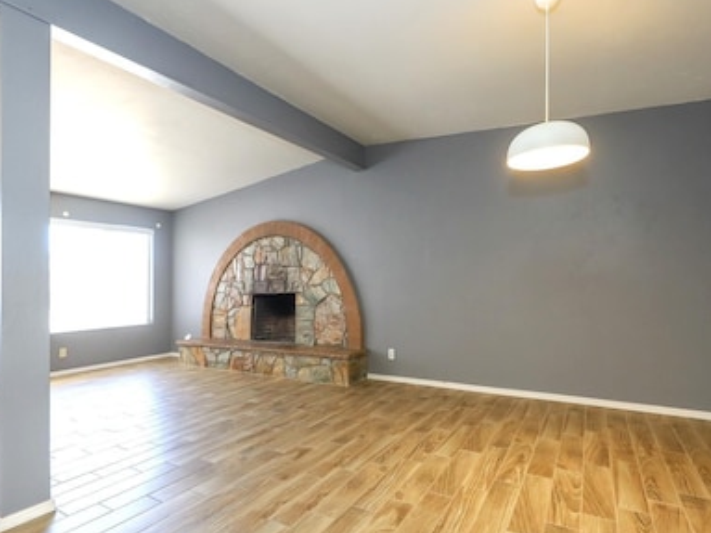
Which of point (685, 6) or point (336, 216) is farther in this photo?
point (336, 216)

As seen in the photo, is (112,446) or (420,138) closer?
(112,446)

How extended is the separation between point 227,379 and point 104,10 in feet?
12.1

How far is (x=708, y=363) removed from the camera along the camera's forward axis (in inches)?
120

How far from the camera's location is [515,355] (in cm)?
386

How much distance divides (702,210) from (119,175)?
6057 millimetres

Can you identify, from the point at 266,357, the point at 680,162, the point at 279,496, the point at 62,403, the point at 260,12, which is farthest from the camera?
the point at 266,357

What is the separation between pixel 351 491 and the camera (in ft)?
7.02

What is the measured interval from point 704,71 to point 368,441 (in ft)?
12.2

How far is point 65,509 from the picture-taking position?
210cm

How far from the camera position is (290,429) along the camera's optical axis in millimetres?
3120

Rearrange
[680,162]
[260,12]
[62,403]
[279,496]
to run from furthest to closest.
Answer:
[62,403] → [680,162] → [260,12] → [279,496]

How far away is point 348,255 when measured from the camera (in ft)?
16.3

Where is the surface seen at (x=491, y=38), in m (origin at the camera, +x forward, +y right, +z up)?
(2.62, 0.91, 1.49)

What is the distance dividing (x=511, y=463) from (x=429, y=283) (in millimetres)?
2281

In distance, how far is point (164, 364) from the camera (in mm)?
5849

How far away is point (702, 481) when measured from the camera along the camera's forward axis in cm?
205

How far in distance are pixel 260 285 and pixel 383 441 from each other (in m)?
3.33

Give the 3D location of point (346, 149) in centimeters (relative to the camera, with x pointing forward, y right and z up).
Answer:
(453, -6, 128)

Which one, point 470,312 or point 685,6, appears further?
point 470,312

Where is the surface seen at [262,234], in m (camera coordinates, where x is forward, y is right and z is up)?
(5.60, -1.22, 0.40)

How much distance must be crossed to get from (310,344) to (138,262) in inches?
126

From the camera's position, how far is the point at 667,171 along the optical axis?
3.29 metres
